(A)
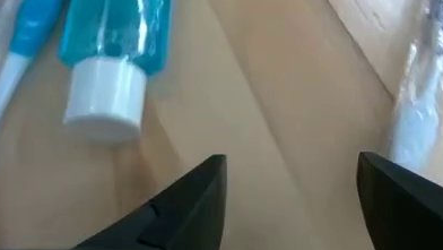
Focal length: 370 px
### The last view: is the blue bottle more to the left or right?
Left.

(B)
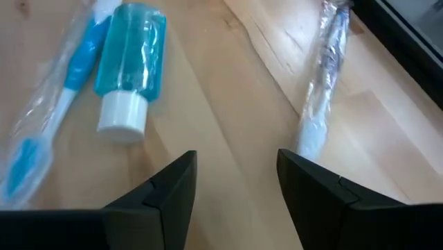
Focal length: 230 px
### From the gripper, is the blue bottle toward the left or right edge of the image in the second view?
Left.

